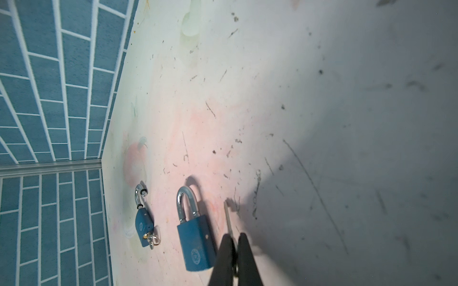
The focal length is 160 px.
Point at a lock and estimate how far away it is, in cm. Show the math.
Pixel: (143, 221)
Opposite edges: (136, 186), (151, 248)
Apparent span = √((151 - 136)² + (248 - 186)²) = 64 px
Physical span ≈ 9.1 cm
Depth = focal length × physical span / apparent span = 160 × 9.1 / 64 = 22.8 cm
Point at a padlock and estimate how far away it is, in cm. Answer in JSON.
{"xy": [199, 255], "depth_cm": 12.0}
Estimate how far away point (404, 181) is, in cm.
5.3
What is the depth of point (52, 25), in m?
0.248
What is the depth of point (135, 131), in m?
0.279
